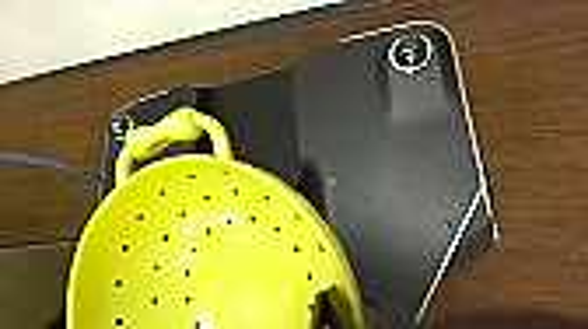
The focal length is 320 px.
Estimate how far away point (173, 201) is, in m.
0.149
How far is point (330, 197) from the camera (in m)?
0.434
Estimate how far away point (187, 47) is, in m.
0.811
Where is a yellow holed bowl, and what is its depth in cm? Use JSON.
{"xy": [208, 253], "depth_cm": 15.6}
